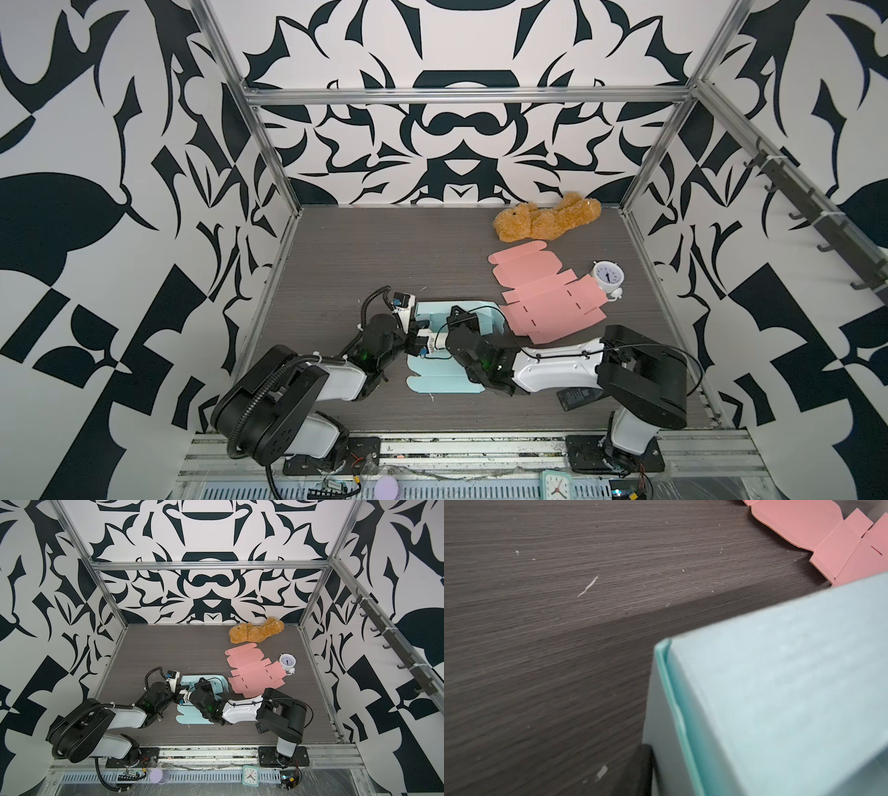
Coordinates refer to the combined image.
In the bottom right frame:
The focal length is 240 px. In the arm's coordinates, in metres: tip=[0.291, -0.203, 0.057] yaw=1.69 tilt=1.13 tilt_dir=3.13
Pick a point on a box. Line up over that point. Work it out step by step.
Box: at (811, 678)
Where the gripper would land: (680, 759)
Error right in the image ≈ 0.022 m
Error up in the image ≈ 0.012 m
Image right, in the arm's axes = (cos(yaw), sin(yaw)) = (cos(1.69), sin(1.69)) = (-0.119, 0.993)
Image up, in the arm's axes = (-sin(yaw), cos(yaw)) = (-0.993, -0.119)
Move = error right × image right + error up × image up = 0.022 × (-0.119, 0.993) + 0.012 × (-0.993, -0.119) = (-0.015, 0.020) m
New position = tip + move = (0.291, -0.203) + (-0.015, 0.020) = (0.276, -0.183) m
Distance to move = √((-0.015)² + 0.020²) = 0.025 m
Lined up to begin with (within 0.02 m)? 0.025 ≥ 0.02, so no
